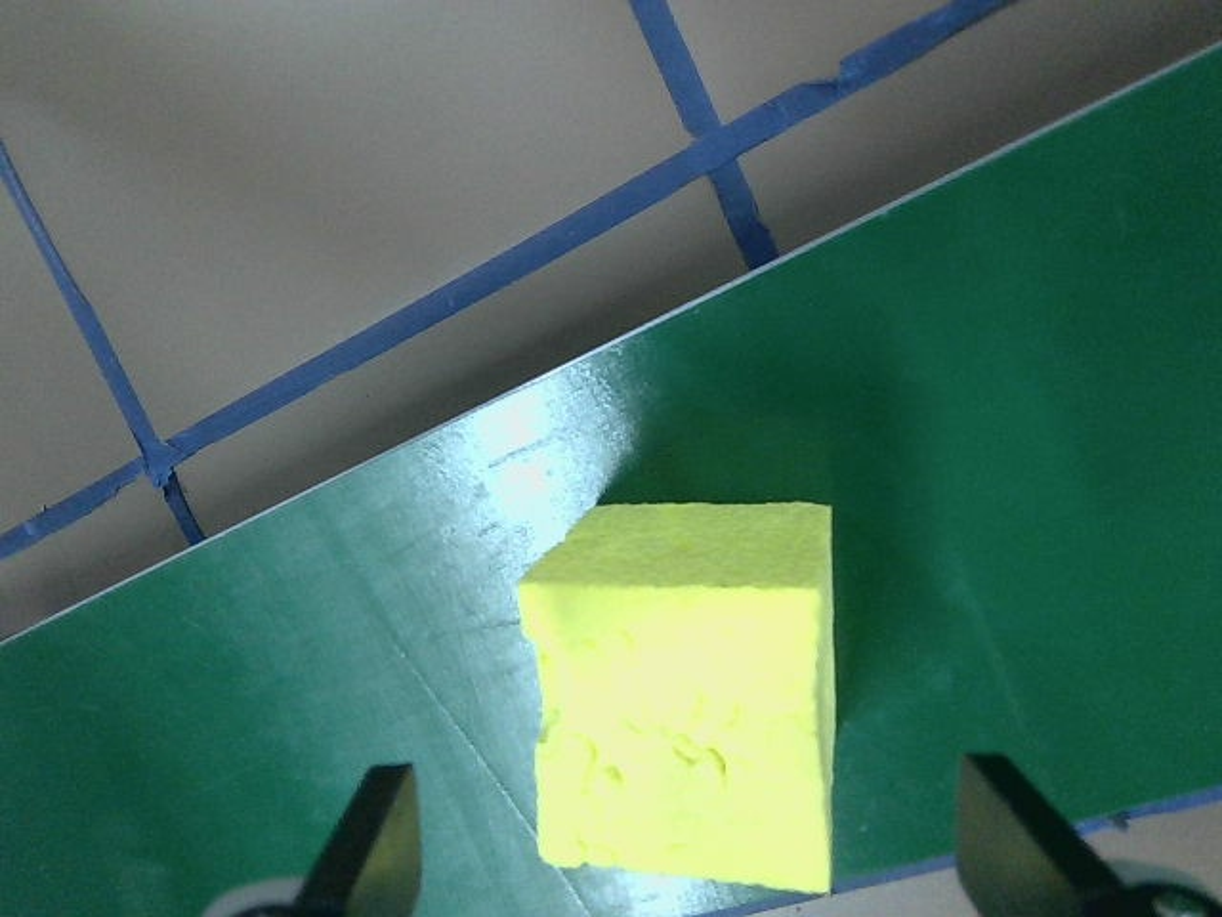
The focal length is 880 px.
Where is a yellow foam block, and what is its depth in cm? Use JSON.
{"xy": [676, 619], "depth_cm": 16.3}
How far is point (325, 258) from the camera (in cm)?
30.4
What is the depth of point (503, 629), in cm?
24.2
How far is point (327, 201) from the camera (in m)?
0.299
